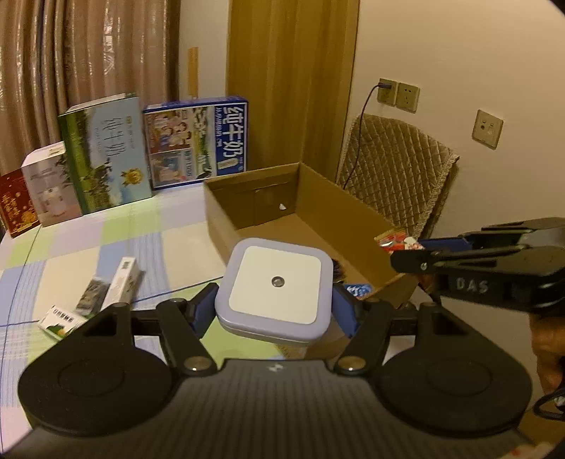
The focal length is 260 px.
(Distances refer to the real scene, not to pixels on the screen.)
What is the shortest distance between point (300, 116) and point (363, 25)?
0.462 m

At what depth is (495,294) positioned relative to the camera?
3.62 inches

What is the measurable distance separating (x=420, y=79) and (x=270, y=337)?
87.6 centimetres

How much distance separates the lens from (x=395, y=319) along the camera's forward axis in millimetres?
84

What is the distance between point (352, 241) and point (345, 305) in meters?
0.370

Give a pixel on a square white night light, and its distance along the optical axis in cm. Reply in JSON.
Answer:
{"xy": [277, 288], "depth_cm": 13.6}

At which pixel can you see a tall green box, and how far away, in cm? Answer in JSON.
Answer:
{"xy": [105, 151], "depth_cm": 51.6}

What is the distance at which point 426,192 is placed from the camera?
2.279ft

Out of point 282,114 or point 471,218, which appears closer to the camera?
point 471,218

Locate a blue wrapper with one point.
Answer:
(357, 290)

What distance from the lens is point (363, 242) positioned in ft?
1.460

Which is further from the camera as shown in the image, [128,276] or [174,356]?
[128,276]

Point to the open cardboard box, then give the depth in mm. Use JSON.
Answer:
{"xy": [357, 208], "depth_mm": 438}

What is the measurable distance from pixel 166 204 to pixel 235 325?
582 mm

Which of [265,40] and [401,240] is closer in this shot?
[401,240]

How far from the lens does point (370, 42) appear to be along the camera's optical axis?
2.498ft

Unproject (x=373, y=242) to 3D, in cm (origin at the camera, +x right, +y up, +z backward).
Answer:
(16.4, -3.0, -42.2)

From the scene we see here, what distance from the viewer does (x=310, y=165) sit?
1035 mm

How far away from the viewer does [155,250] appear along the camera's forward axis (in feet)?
1.617

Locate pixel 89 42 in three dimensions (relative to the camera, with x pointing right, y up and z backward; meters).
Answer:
(-0.998, 0.975, -0.881)

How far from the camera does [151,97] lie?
1.269 m

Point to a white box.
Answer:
[49,184]

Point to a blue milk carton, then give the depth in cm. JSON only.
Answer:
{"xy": [196, 141], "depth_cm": 65.8}
